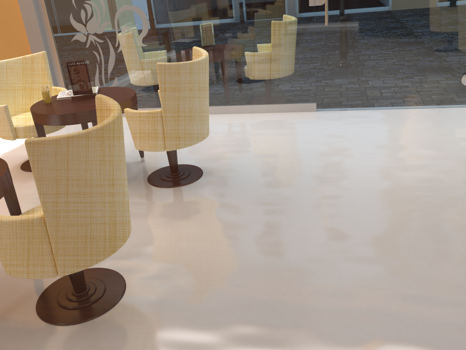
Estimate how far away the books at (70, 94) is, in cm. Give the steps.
Opposite edges: (57, 96), (98, 90)
True size ~ 36.9 cm
Size in pixels = sqrt((98 - 57)**2 + (96 - 90)**2) = 41 px
Focal length ~ 450 px
Distance = focal length * true size / size in pixels = 450 * 36.9 / 41 = 405.0 cm
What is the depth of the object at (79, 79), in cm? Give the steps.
Opposite edges: (77, 60), (82, 95)
True size ~ 29.6 cm
Size in pixels = sqrt((82 - 77)**2 + (95 - 60)**2) = 35 px
Distance = focal length * true size / size in pixels = 450 * 29.6 / 35 = 380.6 cm
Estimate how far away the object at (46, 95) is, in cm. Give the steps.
Opposite edges: (43, 85), (48, 103)
True size ~ 15.6 cm
Size in pixels = sqrt((48 - 43)**2 + (103 - 85)**2) = 19 px
Distance = focal length * true size / size in pixels = 450 * 15.6 / 19 = 369.5 cm
